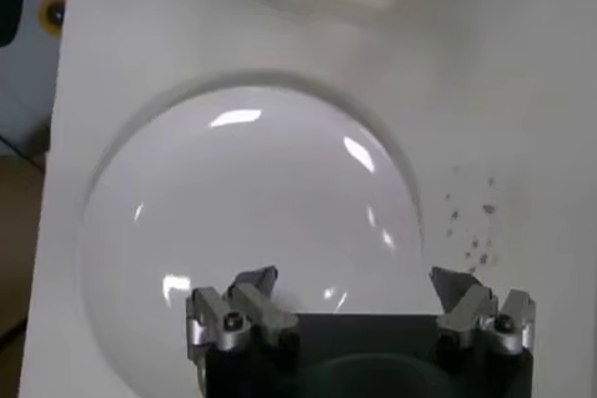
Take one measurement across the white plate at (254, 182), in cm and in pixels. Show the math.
Real span ≈ 30.6 cm
Edges: (82, 294), (399, 172)
Apparent span = √((399 - 82)² + (294 - 172)²) = 340 px
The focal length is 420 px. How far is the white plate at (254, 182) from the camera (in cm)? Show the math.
Distance = focal length × real span / apparent span = 420 × 30.6 / 340 = 37.8 cm
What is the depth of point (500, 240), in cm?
45.7
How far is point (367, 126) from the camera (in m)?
0.43
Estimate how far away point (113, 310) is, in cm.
36.2
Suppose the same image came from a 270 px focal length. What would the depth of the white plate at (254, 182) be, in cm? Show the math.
Distance = focal length × real span / apparent span = 270 × 30.6 / 340 = 24.3 cm
